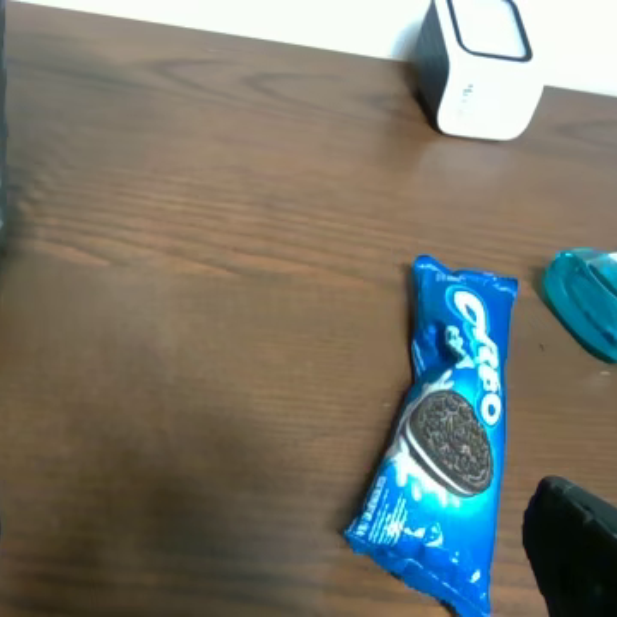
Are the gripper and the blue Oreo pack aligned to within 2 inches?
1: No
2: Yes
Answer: 1
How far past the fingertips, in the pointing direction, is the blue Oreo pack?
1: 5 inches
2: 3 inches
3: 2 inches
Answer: 2
